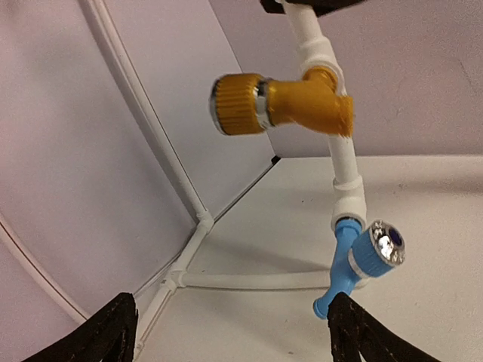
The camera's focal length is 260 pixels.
tcp to the faucet at pixel <370, 253> along the approach axis, how far
(Unit: metres)
0.058

The faucet at pixel <370, 253> sideways from the fingers: how far in metres?
0.095 right

